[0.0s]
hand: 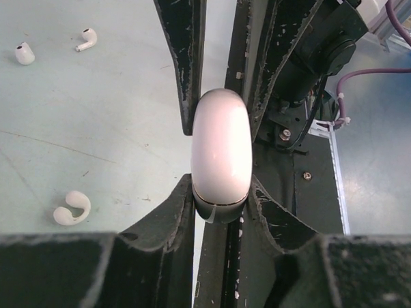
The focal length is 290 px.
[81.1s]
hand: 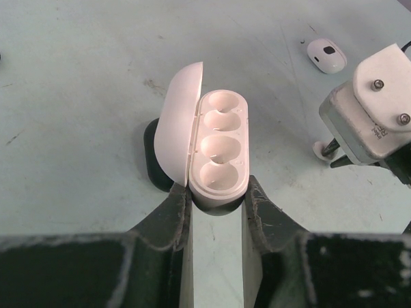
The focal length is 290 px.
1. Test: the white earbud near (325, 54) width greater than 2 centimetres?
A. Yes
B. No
A.
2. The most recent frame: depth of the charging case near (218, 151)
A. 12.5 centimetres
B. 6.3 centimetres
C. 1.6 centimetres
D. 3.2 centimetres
A.
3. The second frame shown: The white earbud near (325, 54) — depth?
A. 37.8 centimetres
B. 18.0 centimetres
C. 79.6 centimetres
A.
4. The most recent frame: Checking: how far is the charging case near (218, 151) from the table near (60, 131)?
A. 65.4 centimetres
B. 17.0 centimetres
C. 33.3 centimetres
B.
